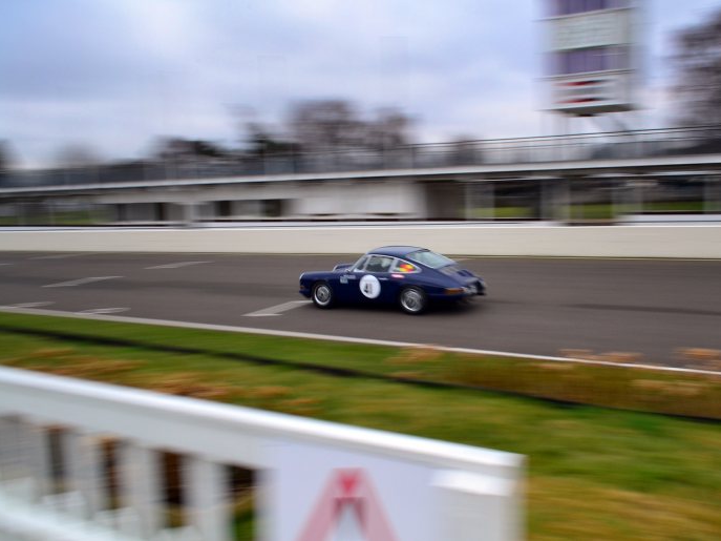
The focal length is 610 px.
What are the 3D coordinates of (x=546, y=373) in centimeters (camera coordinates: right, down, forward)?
(193, 107, 636)

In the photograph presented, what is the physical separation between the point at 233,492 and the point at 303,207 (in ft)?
110

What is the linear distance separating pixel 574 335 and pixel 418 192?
2343cm

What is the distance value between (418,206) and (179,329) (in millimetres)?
23531

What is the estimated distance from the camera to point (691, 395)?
548 cm

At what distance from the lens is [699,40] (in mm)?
40503

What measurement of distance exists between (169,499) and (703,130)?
26.0 metres

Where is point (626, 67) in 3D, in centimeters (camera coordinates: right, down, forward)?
(1181, -901, 2725)

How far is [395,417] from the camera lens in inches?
211

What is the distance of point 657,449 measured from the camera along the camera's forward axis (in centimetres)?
455

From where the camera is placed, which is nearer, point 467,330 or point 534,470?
point 534,470

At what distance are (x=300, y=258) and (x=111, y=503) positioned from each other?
64.8 feet

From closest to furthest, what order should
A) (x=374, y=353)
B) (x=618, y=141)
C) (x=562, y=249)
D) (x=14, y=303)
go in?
1. (x=374, y=353)
2. (x=14, y=303)
3. (x=562, y=249)
4. (x=618, y=141)

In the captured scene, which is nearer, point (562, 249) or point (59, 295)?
point (59, 295)

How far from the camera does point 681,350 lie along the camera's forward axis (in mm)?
8449

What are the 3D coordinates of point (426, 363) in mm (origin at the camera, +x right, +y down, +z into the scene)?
(771, 1090, 7140)

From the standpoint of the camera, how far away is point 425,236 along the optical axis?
22.5 metres

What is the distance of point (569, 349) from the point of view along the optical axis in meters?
8.66

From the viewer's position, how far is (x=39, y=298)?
15.4 m

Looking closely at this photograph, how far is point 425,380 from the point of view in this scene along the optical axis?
20.8ft

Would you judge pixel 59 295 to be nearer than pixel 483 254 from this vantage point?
Yes

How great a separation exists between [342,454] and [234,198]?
121 ft

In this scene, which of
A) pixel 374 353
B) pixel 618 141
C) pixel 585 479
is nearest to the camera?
pixel 585 479
